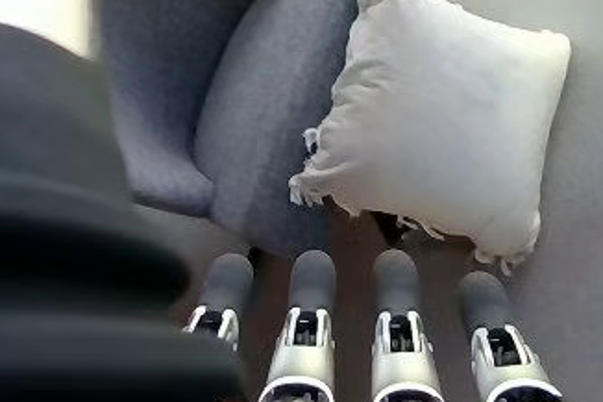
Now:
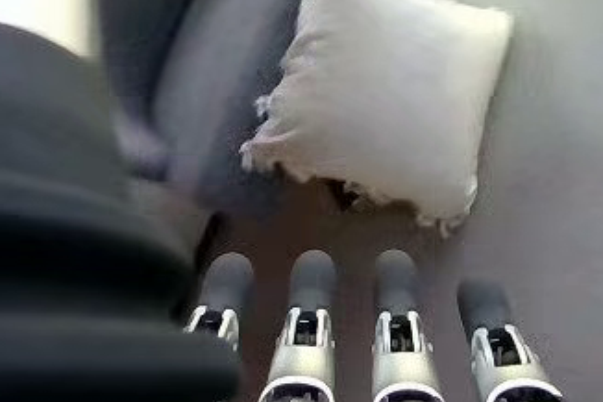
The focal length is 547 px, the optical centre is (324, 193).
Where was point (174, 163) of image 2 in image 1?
[219, 198]
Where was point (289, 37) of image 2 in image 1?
[339, 66]
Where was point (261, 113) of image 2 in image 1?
[310, 145]
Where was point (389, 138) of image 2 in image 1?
[446, 169]
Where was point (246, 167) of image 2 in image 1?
[295, 202]
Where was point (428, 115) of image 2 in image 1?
[487, 145]
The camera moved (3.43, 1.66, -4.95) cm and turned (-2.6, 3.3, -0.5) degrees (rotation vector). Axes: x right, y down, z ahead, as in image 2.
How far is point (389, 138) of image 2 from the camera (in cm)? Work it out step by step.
Match in image 1: (446, 169)
Lens distortion: small
Corrected for the turn = (446, 169) rotated by (2.6, -3.3, 0.5) degrees = (414, 145)
Shift in x = 414 − 389 = 25 px
Pixels from centre = 414 − 324 = 90 px
Depth = (focal length × move right − pixels from centre × move ahead) / shift = (547 × 3.43 − 90 × (-4.95)) / 25 = (1876.21 − (-445.5)) / 25 = 2321.71 / 25 = 92.9 cm
